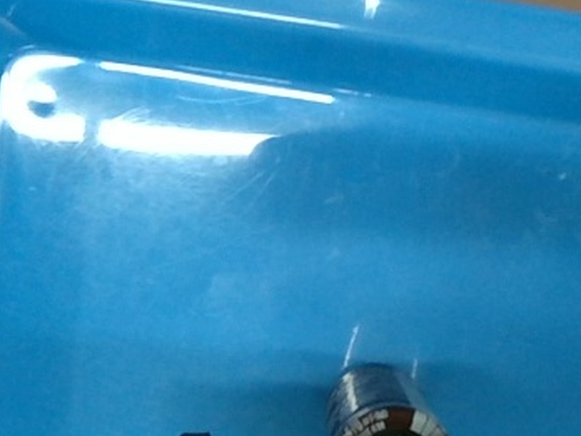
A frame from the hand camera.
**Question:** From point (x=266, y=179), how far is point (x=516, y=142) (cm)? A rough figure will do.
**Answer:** 7 cm

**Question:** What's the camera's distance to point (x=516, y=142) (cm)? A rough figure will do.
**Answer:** 18 cm

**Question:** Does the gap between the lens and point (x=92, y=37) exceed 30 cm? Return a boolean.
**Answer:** false

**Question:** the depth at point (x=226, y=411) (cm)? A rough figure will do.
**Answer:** 20 cm

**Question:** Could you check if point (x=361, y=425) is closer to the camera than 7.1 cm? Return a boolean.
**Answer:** false

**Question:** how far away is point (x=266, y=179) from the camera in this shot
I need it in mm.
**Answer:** 190 mm

